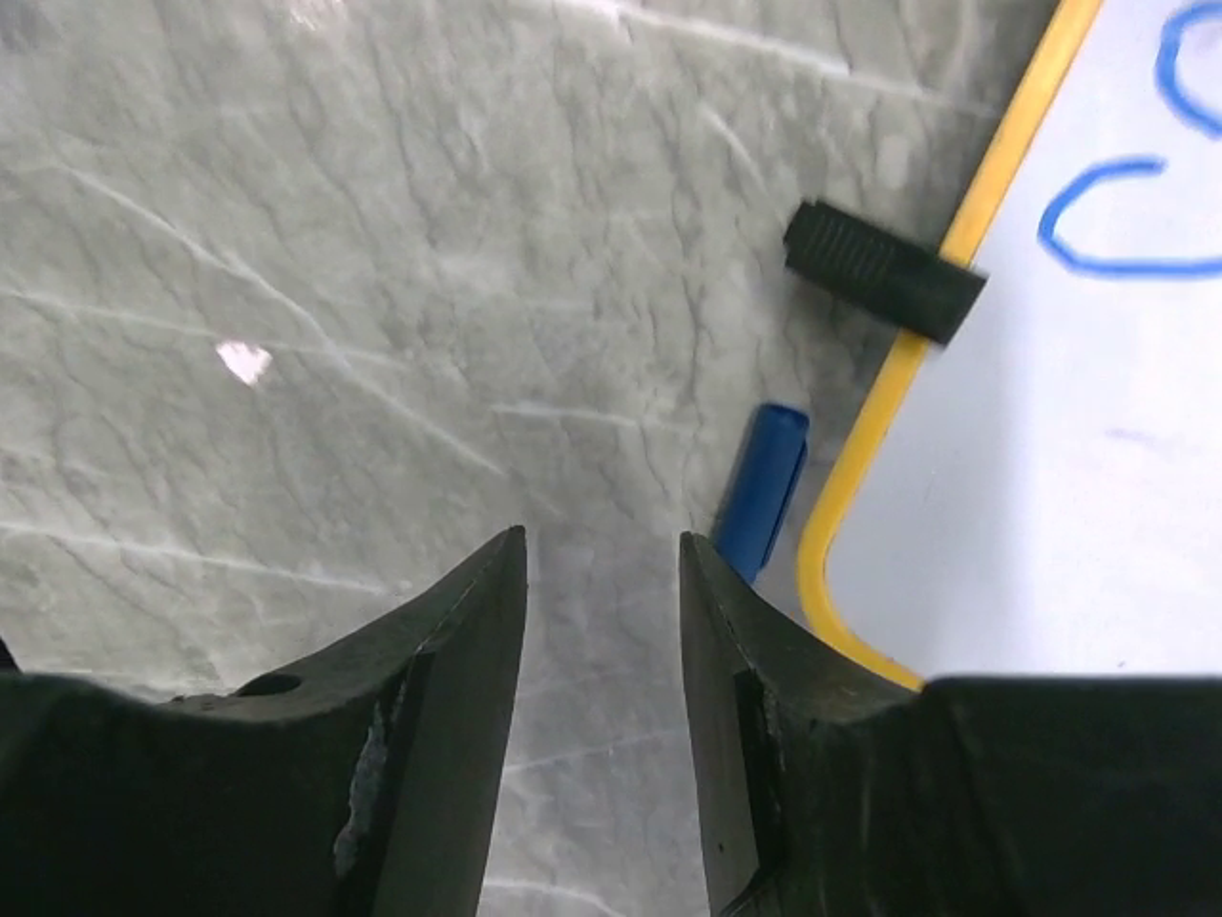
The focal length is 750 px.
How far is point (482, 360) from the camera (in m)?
0.153
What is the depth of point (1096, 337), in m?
0.122
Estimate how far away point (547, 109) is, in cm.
13.7
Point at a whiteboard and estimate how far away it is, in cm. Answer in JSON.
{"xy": [1028, 526], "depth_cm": 13.0}
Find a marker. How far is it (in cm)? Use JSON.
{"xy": [774, 453], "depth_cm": 15.9}
